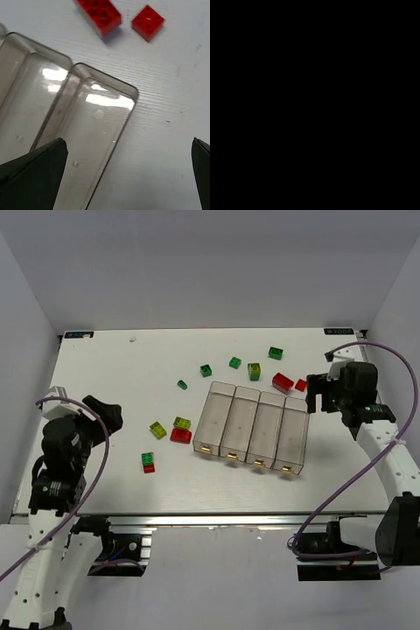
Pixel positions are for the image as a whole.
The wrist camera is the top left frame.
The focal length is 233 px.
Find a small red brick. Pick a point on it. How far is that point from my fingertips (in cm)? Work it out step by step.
Where the fingertips would meet: at (128, 144), depth ~ 14.9 cm
Small red brick: at (148, 21), depth ~ 29.5 cm
Forward = object depth - fingertip depth = 29.5 - 14.9 = 14.6 cm
Right of the fingertips ~ 1.9 cm
Down from the fingertips ~ -14.0 cm
Total distance = sqrt(forward**2 + right**2 + down**2) = sqrt(14.6**2 + 1.9**2 + (-14.0)**2) = 20.3 cm
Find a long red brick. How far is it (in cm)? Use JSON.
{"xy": [95, 5], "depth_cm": 27.9}
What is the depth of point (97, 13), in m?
0.276
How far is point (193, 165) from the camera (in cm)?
14.9
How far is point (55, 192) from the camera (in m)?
0.133
